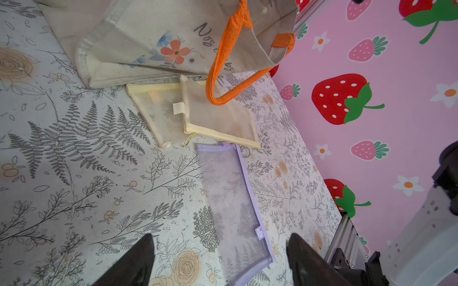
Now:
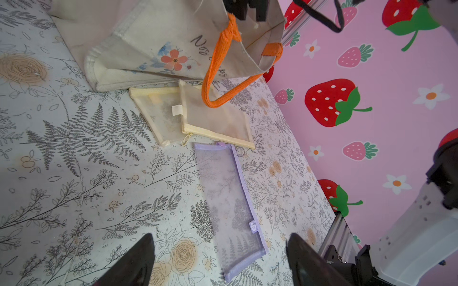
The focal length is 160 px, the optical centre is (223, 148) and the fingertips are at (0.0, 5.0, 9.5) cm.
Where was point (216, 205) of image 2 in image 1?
[221, 211]
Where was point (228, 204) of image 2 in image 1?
[233, 209]
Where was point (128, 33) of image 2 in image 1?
[122, 19]
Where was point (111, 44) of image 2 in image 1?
[104, 33]
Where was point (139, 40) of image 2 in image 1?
[135, 29]
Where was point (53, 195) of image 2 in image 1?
[39, 207]
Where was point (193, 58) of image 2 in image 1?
[196, 50]
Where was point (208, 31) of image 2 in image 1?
[214, 18]
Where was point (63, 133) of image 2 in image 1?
[51, 136]
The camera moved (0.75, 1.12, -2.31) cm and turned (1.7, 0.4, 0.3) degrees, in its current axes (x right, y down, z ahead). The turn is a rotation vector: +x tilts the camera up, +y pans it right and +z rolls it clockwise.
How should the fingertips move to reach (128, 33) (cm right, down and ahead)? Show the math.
In image 1: (122, 19)
Lens distortion: small
Corrected for the turn = (122, 19) rotated by (-1.7, -0.4, -0.3) degrees = (122, 27)
Parallax in x = 122 - 128 = -6 px, too small to triangulate
Depth by eye: about 20.2 cm
Right of the camera: about -12.0 cm
Down from the camera: about -13.6 cm
Offset = (right, down, depth) - fingertips = (-12.0, -13.6, 20.2) - (0.0, 5.0, 9.5) = (-12.0, -18.6, 10.7) cm
Between the fingers? no
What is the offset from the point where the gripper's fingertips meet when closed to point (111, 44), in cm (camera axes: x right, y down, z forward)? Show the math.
In image 1: (104, 33)
Lens distortion: small
Corrected for the turn = (104, 33) rotated by (-1.7, -0.4, -0.3) degrees = (104, 40)
Parallax in x = 104 - 111 = -7 px, too small to triangulate
Depth by eye: about 21.4 cm
Right of the camera: about -15.0 cm
Down from the camera: about -13.1 cm
Offset = (right, down, depth) - fingertips = (-15.0, -13.1, 21.4) - (0.0, 5.0, 9.5) = (-15.0, -18.1, 11.9) cm
Between the fingers? no
